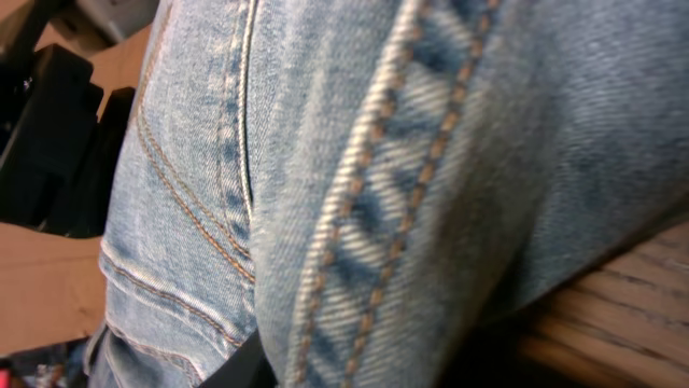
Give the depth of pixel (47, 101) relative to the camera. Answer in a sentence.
It's 0.131 meters away.

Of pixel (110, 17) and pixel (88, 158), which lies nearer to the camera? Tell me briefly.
Pixel (88, 158).

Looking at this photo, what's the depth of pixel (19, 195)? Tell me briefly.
Maybe 0.129 meters.

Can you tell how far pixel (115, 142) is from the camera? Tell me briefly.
0.151 meters.

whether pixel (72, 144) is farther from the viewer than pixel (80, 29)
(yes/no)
no

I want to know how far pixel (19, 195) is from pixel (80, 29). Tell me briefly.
0.094 meters or so.

